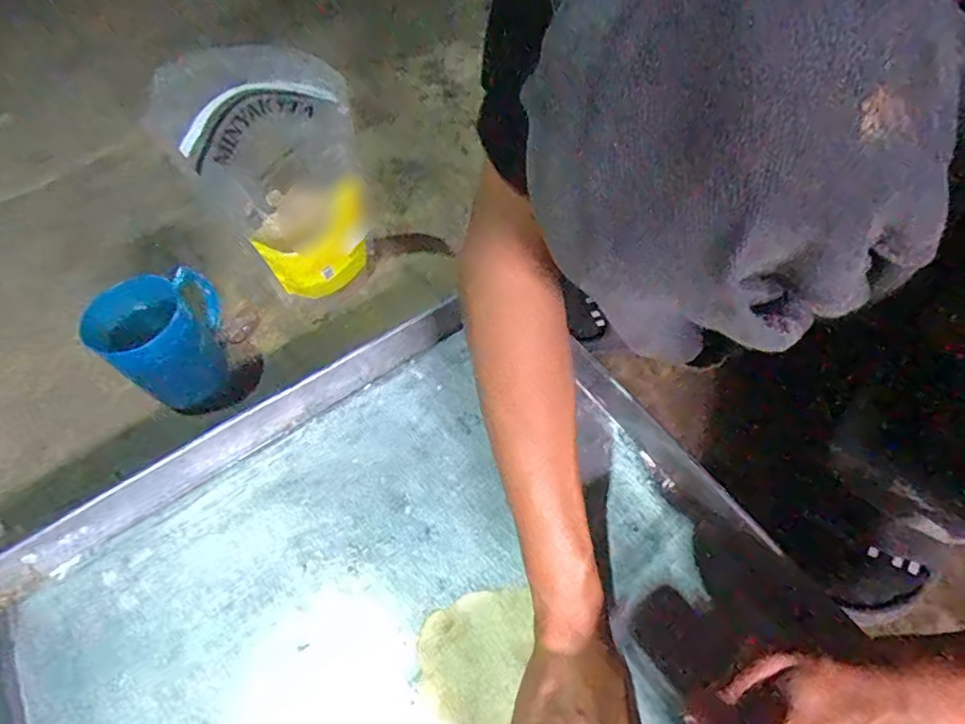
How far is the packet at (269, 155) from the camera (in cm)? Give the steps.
Opposite edges: (178, 57), (359, 274)
Real span ~ 26.3 cm
Apparent span = sqrt((359 - 178)**2 + (274 - 57)**2) = 283 px
Focal length ~ 550 px
Distance = focal length * real span / apparent span = 550 * 26.3 / 283 = 51.1 cm
